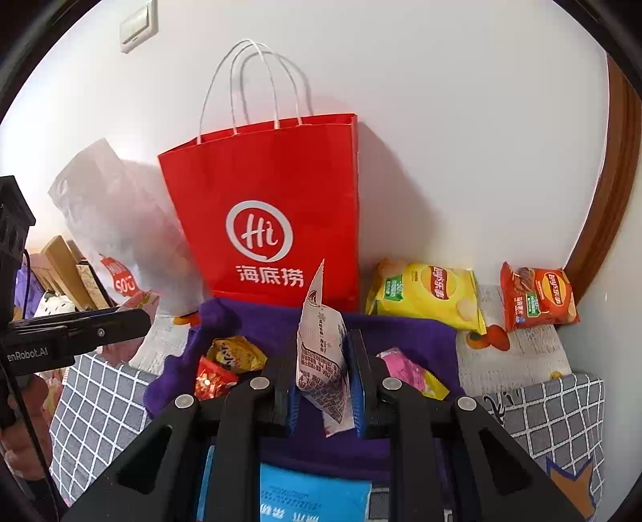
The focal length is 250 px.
The point at x=389, y=398 and the point at x=360, y=470: which one is nearer to the camera?
point at x=389, y=398

If I'm looking through this camera, how far away is the point at x=162, y=225 in centimetres?
31.3

Find the distance between the point at x=162, y=225 and the point at x=426, y=244. In centimetres, please.
41.5

Which has the larger distance to the camera, the point at x=384, y=410 or the point at x=426, y=244?
point at x=426, y=244

What's the camera depth reading for the point at x=439, y=209 in centimetres?
33.0

